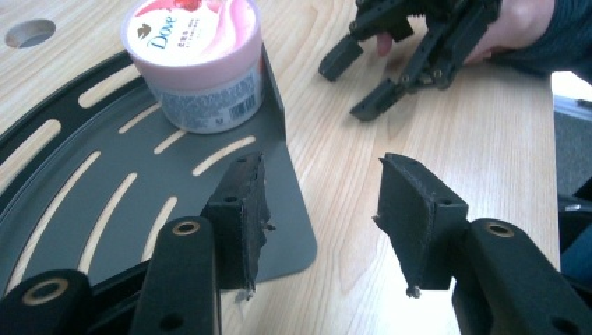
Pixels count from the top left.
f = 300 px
Which is nearer in depth, the surface at <243, 103> or the surface at <180, 78>? Answer in a sentence.
=> Between the surface at <243, 103> and the surface at <180, 78>, the lens is nearest to the surface at <180, 78>.
Which is nearer in depth, the surface at <9, 250> or the surface at <112, 151>? Answer in a sentence.
=> Between the surface at <9, 250> and the surface at <112, 151>, the lens is nearest to the surface at <9, 250>.
Which is nearer in depth, the surface at <190, 242> or the surface at <2, 239>? Answer in a sentence.
=> Between the surface at <190, 242> and the surface at <2, 239>, the lens is nearest to the surface at <190, 242>.
Find the real distance, not the image one, between the surface at <180, 78> and the surface at <9, 250>. Give it in centimetres. Answer in a sentence.
=> Going straight from the surface at <180, 78> to the surface at <9, 250> covers 16.1 cm.
So how far away from us is the surface at <105, 203> in this picture? Give it in centimetres. Answer in a sentence.
=> The distance from the camera to the surface at <105, 203> comes out to 21.7 cm.
Say how far the surface at <112, 151> is from the surface at <243, 103>. Give it in centimetres. Answer in a sentence.
=> The direct distance between the surface at <112, 151> and the surface at <243, 103> works out to 11.2 cm.
